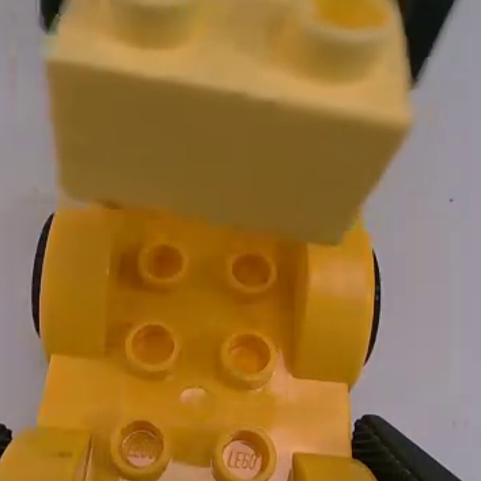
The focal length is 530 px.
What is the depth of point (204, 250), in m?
0.094
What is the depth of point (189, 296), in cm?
9.1
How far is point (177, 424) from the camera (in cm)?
8.3
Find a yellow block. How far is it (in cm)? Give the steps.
Location: (228, 86)
Edge pixels: (47, 62), (409, 103)
Span in pixels = sqrt((409 - 47)**2 + (103 - 62)**2) = 364 px
Real span ~ 3.2 cm
Distance = focal length * real span / span in pixels = 530 * 3.2 / 364 = 4.7 cm
